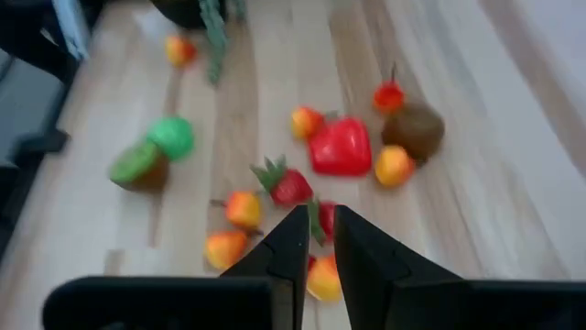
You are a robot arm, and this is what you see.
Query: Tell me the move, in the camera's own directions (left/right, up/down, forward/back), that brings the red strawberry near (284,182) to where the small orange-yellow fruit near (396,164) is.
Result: 0.088 meters right / 0.015 meters up / 0.006 meters back
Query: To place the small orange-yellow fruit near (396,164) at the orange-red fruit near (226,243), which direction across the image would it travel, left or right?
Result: left
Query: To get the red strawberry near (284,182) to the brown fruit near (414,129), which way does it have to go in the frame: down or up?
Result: up
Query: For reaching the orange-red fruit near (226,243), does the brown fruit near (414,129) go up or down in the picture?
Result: down
